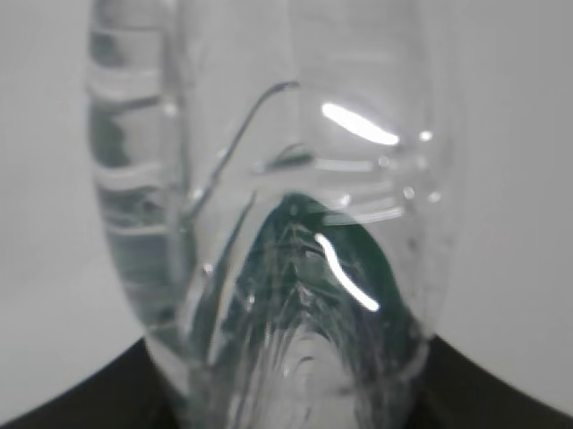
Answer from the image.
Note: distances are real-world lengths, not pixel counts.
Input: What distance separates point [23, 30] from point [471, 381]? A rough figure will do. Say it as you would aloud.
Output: twenty-nine centimetres
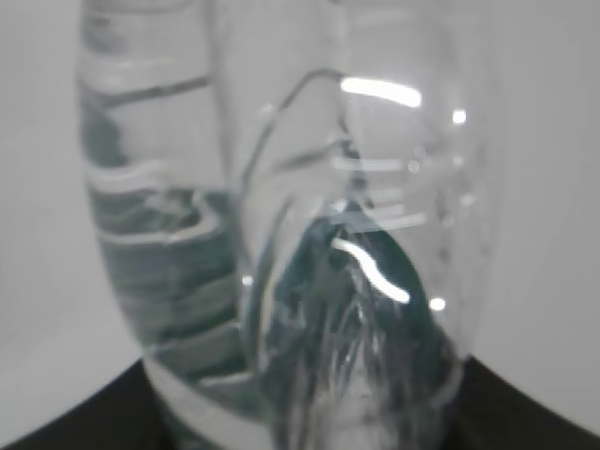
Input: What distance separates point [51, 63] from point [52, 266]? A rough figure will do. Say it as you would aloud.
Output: eleven centimetres
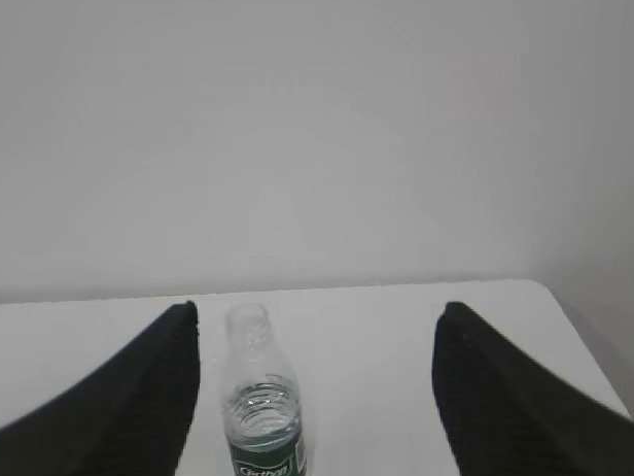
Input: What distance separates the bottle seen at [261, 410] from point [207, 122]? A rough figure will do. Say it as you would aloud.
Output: thirty-four centimetres
